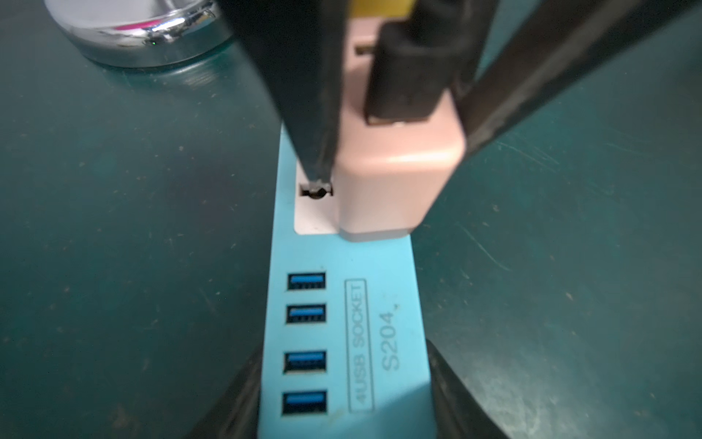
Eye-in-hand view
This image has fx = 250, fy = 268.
1. Estimate the camera's range to pixel (150,128). In m, please.
0.144 m
2. How far do you reckon pixel (150,128) is from pixel (636,369)? In m, please.
0.254 m
3. What's the range from the camera to pixel (599,248)? In m, please.
0.112 m
